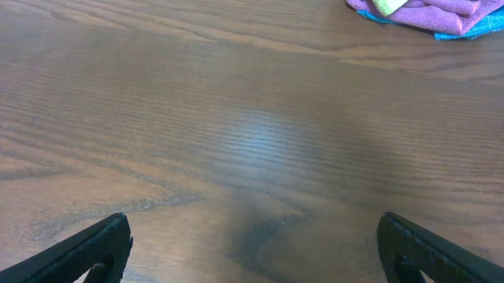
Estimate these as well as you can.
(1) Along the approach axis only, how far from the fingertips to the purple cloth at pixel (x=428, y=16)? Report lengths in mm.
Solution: About 260 millimeters.
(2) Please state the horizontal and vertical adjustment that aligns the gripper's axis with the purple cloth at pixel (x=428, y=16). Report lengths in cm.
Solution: Right: 20.7 centimeters and up: 8.0 centimeters.
